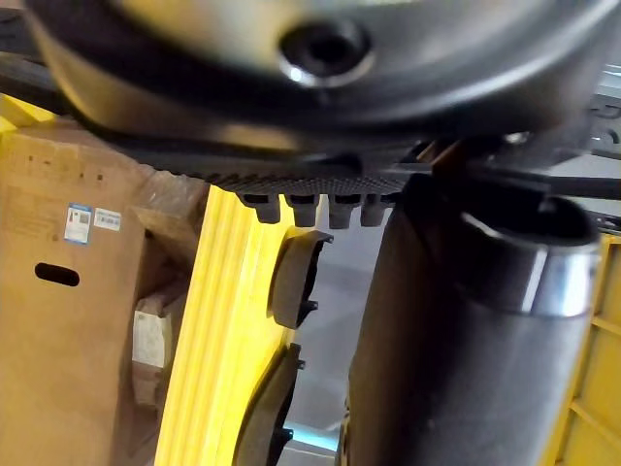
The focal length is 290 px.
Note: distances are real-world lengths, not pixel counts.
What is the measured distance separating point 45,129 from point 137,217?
0.868 ft

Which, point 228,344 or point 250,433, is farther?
point 250,433

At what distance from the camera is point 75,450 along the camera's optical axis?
0.564 m

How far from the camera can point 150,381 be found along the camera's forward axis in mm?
522

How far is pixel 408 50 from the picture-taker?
3.9 centimetres

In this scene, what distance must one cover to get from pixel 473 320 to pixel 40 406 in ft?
2.701

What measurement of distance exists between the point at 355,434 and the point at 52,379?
28.69 inches

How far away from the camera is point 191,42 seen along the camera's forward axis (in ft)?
0.126

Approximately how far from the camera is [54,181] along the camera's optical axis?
491 mm

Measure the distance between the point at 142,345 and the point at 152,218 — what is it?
0.220 meters

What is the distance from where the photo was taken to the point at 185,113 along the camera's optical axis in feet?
0.144

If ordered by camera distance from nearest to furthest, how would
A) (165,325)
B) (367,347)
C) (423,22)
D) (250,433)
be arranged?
(423,22) < (367,347) < (250,433) < (165,325)

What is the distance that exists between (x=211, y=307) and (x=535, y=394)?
10.61 inches

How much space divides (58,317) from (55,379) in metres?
0.124

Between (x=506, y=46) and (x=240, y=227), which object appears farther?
(x=240, y=227)

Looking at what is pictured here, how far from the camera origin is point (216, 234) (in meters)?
0.265

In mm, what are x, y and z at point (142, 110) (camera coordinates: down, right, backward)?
(-21, -27, -44)

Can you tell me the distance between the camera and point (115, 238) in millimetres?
487

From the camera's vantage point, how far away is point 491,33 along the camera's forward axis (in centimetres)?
3.7

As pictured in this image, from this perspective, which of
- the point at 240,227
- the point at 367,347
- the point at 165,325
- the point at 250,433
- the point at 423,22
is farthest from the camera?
the point at 165,325

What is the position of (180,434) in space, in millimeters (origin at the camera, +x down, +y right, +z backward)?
(182, -139, -291)

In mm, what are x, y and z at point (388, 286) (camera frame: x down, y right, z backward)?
(8, 14, -60)

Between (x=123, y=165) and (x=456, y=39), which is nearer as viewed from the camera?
(x=456, y=39)
